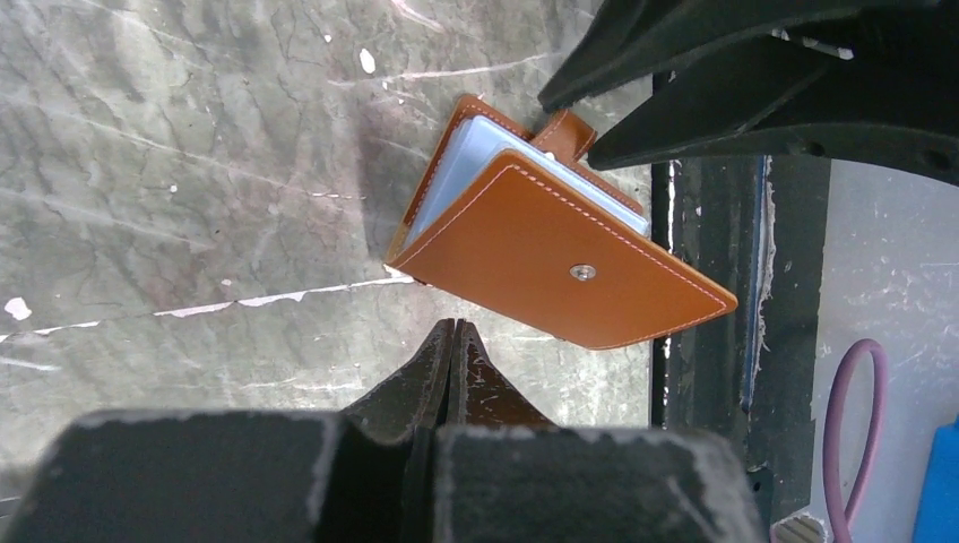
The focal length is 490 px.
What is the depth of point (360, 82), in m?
0.18
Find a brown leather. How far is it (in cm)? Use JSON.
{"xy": [520, 229], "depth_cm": 15.4}
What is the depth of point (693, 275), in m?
0.16
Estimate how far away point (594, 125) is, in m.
0.22
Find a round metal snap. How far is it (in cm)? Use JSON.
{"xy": [584, 272], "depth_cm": 16.8}
